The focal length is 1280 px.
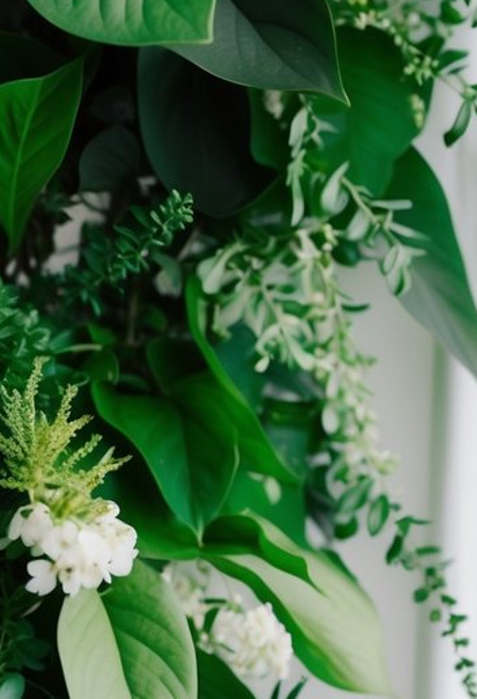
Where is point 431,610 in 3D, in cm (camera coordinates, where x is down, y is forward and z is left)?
(20, 104, -15)

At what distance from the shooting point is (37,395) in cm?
79

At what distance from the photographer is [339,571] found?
97 centimetres

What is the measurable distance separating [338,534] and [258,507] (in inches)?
5.5

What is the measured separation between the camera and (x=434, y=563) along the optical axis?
1110 millimetres

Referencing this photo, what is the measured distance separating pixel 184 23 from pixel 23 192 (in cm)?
22

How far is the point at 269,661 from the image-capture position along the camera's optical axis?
886 millimetres

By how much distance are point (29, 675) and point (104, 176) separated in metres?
0.33

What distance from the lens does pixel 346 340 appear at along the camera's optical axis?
3.14 ft

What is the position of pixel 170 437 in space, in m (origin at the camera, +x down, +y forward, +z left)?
(0.06, 0.83, 0.04)

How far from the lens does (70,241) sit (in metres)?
1.19

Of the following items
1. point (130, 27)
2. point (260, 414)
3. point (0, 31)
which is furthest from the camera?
point (260, 414)

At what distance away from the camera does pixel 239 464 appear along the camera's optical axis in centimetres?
91

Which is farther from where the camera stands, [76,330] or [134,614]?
[76,330]

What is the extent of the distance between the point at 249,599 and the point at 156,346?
34 cm

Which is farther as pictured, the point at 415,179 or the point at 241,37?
the point at 415,179

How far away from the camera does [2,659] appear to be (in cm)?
78

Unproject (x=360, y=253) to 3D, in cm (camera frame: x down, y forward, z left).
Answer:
(-8, 104, -10)

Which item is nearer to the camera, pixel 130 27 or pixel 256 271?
pixel 130 27

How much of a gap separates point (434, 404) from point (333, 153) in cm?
26

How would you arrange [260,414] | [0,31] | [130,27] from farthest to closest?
[260,414], [0,31], [130,27]

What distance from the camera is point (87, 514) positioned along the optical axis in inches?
27.6

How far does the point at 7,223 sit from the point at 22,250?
0.13 meters
